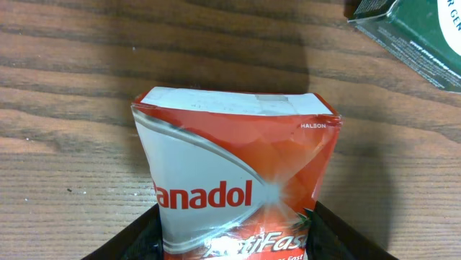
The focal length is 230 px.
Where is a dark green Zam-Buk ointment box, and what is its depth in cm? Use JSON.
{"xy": [413, 26], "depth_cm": 8.0}
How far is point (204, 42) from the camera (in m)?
0.10
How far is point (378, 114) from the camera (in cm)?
11.7
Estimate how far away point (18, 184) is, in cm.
10.9
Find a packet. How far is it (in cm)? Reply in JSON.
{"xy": [239, 146], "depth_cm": 6.7}
